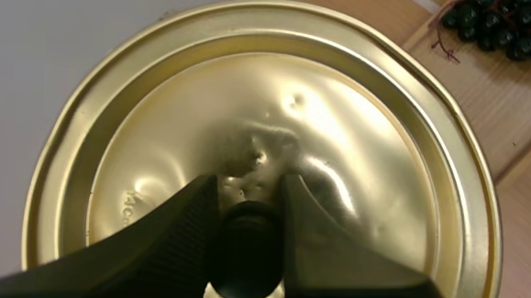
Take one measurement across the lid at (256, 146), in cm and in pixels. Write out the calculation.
True size ≈ 15.6 cm
Endpoints: (57, 122), (489, 174)
Size in pixels = √((489 − 57)² + (174 − 122)²) = 435 px
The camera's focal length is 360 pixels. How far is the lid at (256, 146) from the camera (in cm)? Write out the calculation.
Depth = focal length × true size / size in pixels = 360 × 15.6 / 435 = 12.9 cm
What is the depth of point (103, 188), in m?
0.139
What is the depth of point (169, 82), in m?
0.140
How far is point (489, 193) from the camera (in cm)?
12.3
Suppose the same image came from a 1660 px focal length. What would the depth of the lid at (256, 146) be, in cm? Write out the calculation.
Depth = focal length × true size / size in pixels = 1660 × 15.6 / 435 = 59.5 cm
